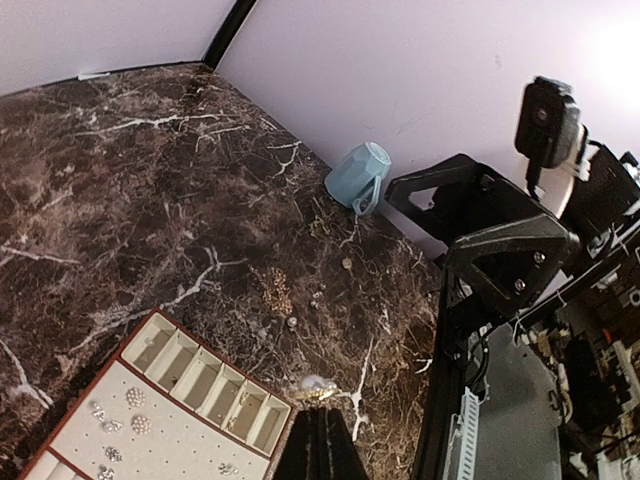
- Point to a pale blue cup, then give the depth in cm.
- (357, 175), 58.1 cm
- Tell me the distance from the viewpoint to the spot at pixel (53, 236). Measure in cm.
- 26.4 cm.
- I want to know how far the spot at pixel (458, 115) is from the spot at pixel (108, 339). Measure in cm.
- 67.7 cm.
